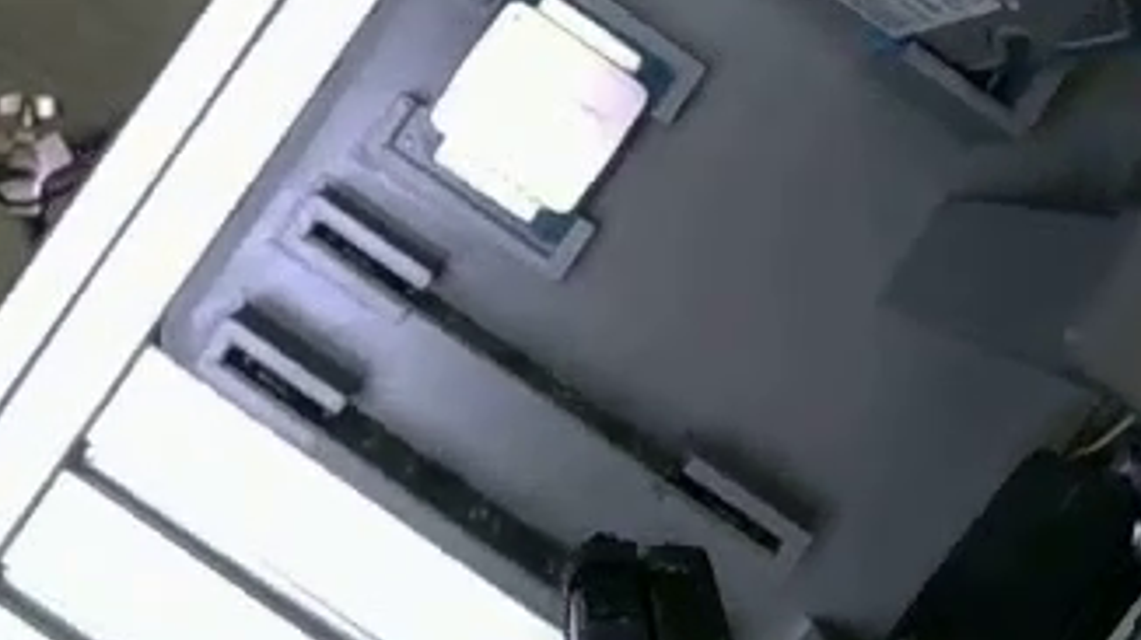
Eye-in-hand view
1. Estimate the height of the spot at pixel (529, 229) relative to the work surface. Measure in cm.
1.8
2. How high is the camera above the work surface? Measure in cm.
35.3
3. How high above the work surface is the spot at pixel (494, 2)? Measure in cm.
1.8
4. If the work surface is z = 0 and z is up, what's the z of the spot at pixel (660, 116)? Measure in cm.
1.9
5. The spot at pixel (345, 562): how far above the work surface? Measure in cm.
0.0
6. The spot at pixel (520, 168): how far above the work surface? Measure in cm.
2.2
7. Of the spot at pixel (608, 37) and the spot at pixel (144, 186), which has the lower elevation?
spot at pixel (144, 186)
